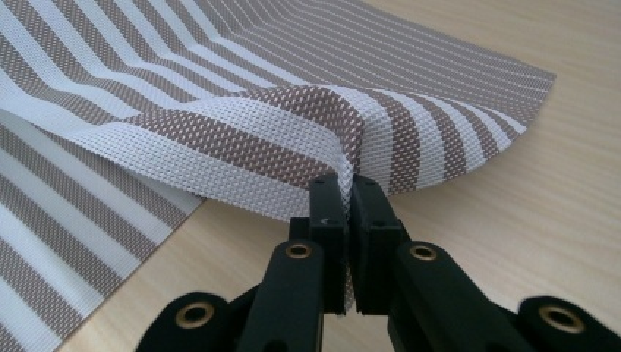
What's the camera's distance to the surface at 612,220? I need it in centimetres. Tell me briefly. Estimated at 18.2 cm.
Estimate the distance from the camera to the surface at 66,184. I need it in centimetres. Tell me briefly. About 19.9 cm from the camera.
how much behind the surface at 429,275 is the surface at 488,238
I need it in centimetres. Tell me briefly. Around 11.7 cm deeper.
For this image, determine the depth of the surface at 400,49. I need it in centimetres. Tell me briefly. Depth: 27.8 cm.
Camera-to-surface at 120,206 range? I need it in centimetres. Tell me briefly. That's 19.0 cm.
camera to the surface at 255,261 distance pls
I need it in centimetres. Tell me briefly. I'd say 17.2 cm.
